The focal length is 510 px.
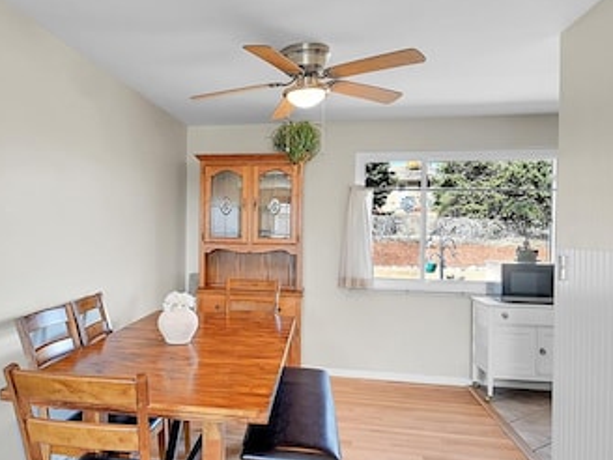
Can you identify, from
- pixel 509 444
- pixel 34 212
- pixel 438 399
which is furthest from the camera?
pixel 438 399

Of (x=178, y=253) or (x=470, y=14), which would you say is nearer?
(x=470, y=14)

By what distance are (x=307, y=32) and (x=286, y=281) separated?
266 cm

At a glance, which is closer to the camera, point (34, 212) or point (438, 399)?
point (34, 212)

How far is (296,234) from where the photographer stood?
4.55m

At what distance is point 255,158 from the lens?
14.6ft

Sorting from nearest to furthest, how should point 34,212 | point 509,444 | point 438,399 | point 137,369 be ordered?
point 137,369 < point 34,212 < point 509,444 < point 438,399

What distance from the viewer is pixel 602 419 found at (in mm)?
2354

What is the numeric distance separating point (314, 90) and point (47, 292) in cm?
170

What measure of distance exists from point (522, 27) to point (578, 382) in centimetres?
169

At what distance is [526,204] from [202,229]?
2829 mm

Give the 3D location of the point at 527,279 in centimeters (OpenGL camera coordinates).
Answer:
(178, -42, -463)

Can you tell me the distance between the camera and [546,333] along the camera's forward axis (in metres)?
4.34

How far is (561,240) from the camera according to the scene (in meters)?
2.83

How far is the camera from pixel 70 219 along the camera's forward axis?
105 inches

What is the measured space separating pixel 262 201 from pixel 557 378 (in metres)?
2.58

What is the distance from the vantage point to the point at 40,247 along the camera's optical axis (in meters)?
2.37

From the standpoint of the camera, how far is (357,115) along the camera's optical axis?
179 inches

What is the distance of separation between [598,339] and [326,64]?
1.80 meters

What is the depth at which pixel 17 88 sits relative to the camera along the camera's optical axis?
217 centimetres

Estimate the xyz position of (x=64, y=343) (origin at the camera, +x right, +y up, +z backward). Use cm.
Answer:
(-112, -52, -218)

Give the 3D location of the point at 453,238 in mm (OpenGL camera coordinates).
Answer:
(1261, -78, -4888)

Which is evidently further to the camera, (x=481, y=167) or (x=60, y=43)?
(x=481, y=167)
